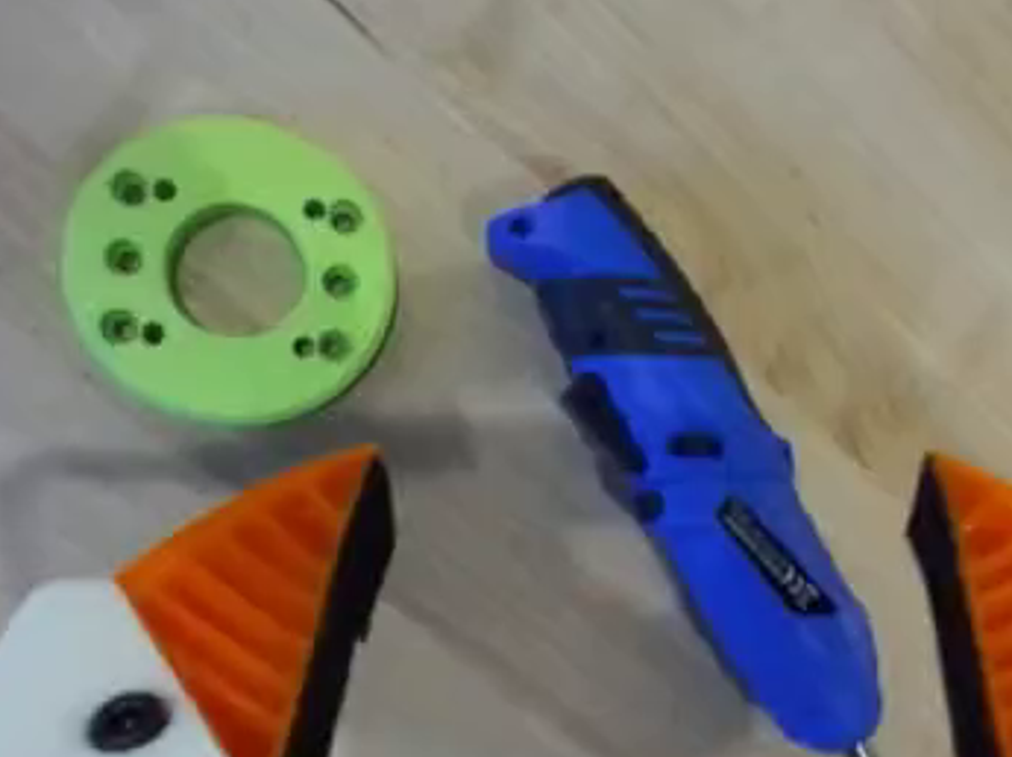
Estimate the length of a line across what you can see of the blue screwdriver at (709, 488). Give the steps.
Real span ≈ 5.3 cm
Opposite edges: (643, 529), (786, 443)
Span in the image = sqrt((786 - 643)^2 + (529 - 443)^2) = 167 px
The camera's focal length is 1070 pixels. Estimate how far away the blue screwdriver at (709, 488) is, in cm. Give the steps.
Distance from the camera = focal length * real span / span in the image = 1070 * 5.3 / 167 = 34.0 cm
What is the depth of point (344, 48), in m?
0.331
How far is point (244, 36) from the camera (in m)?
0.322
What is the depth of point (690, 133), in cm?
36.6
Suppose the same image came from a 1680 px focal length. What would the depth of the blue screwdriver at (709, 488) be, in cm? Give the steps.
Distance from the camera = focal length * real span / span in the image = 1680 * 5.3 / 167 = 53.3 cm
